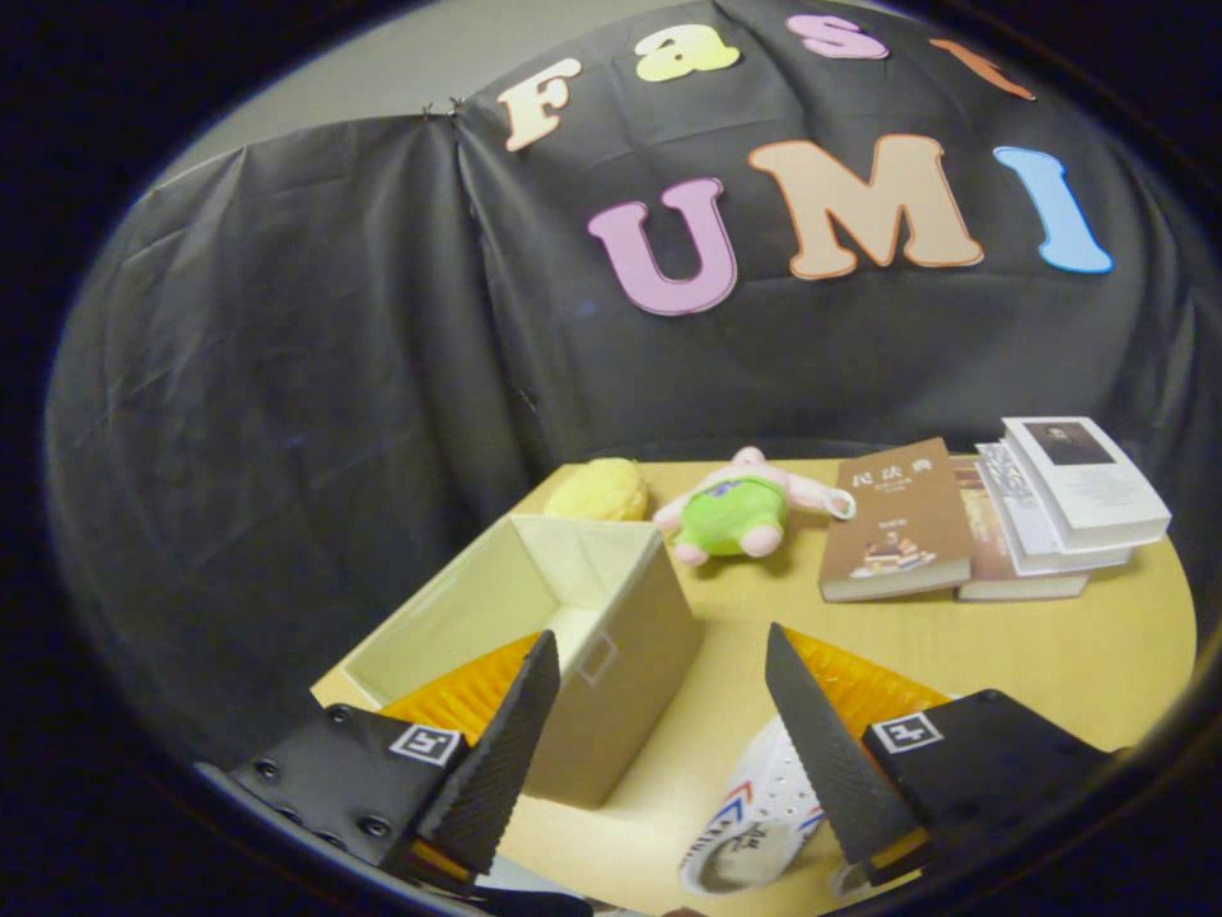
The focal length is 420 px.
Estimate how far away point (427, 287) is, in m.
0.818
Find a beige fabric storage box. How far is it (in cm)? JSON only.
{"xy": [616, 664], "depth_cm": 27.2}
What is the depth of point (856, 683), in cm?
9.5
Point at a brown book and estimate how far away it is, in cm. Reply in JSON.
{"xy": [896, 522], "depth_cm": 42.1}
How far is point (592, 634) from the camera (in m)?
0.248
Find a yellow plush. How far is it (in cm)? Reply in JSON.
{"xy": [600, 489], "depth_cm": 60.9}
